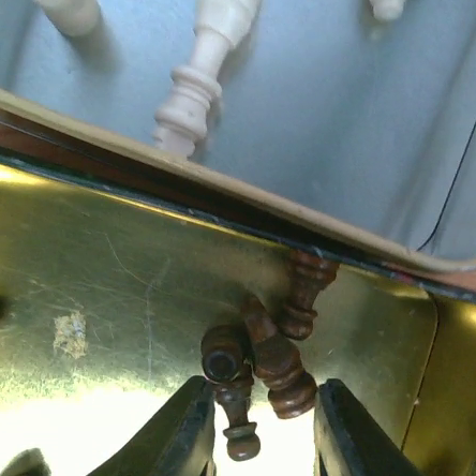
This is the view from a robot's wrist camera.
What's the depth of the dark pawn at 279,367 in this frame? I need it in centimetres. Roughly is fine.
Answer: About 13 cm.
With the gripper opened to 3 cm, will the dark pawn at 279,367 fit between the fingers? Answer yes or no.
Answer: Yes
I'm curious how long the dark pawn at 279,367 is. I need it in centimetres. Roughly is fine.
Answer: Approximately 4 cm.
